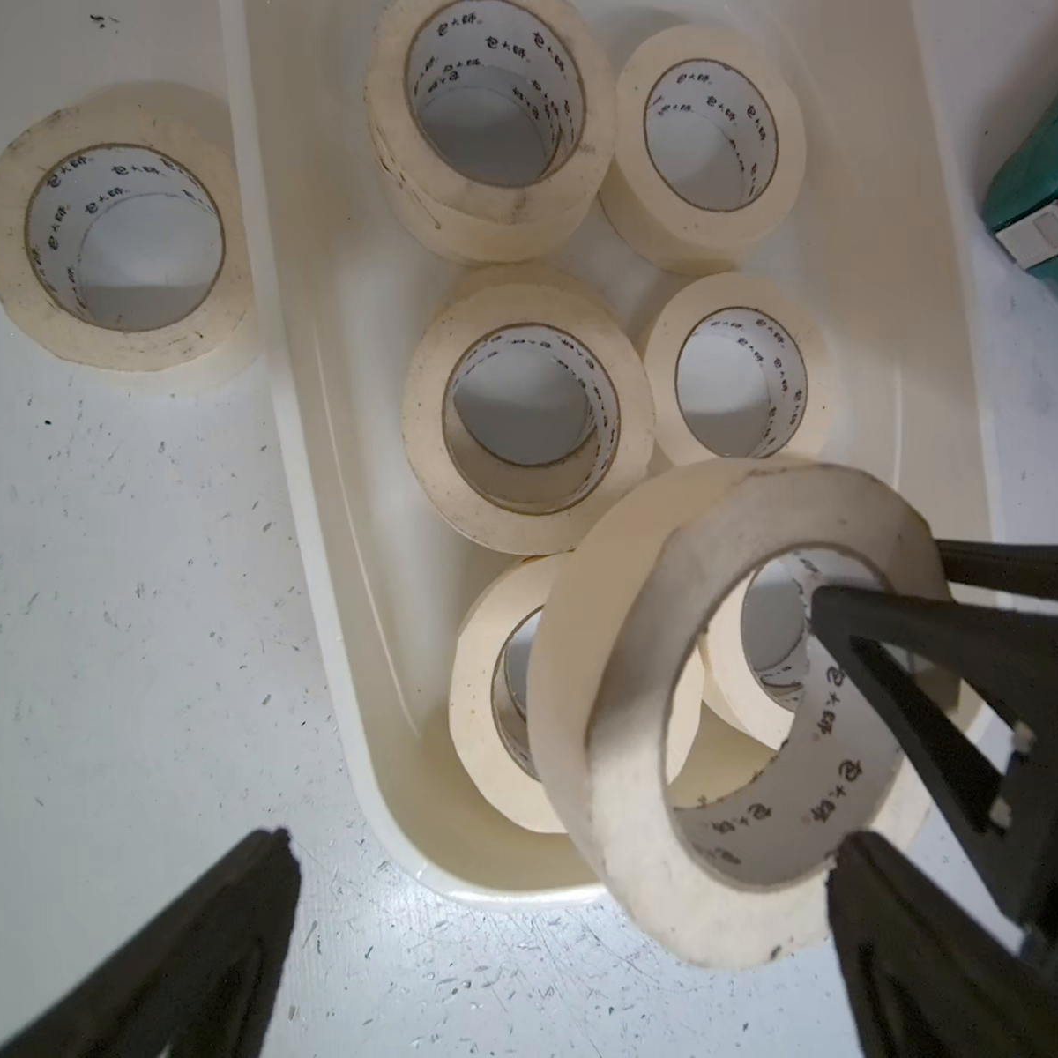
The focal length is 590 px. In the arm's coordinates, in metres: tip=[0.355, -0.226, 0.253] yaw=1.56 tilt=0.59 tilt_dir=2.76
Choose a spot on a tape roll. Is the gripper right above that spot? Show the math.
Tape roll: at (629, 733)
Going straight down, the gripper lands at: (476, 682)
Gap right in the image ≈ 0.021 m
Gap up in the image ≈ 0.011 m (measured in the arm's xy plane; from this camera angle, the point appears below the landing spot)
Image right, in the arm's axes = (cos(yaw), sin(yaw)) = (cos(1.56), sin(1.56)) = (0.011, 1.000)
Image up, in the arm's axes = (-sin(yaw), cos(yaw)) = (-1.000, 0.011)
Move = gap right · image right + gap up · image up = 0.021 · (0.011, 1.000) + 0.011 · (-1.000, 0.011) = (-0.011, 0.021) m
Goal = tip + move = (0.355, -0.226) + (-0.011, 0.021) = (0.344, -0.205) m
Length of the move = √((-0.011)² + 0.021²) = 0.024 m
Lined up (within 0.02 m)? 0.024 ≥ 0.02, so no
